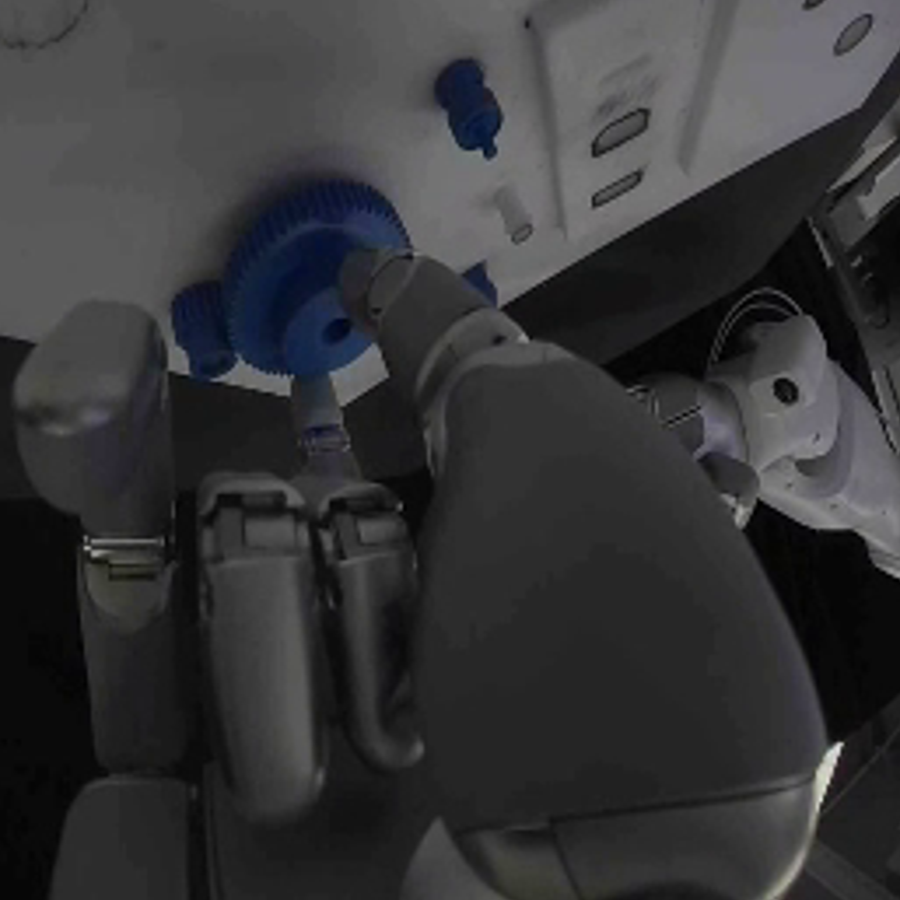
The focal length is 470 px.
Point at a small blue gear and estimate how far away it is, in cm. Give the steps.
Location: (281, 306)
Endpoints: (270, 374), (345, 185)
Span in pixels = √((345 - 270)² + (374 - 185)²) = 203 px
Physical span ≈ 5.9 cm
Depth = focal length × physical span / span in pixels = 470 × 5.9 / 203 = 13.7 cm
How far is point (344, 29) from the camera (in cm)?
8.7
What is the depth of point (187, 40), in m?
0.07
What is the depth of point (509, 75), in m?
0.12
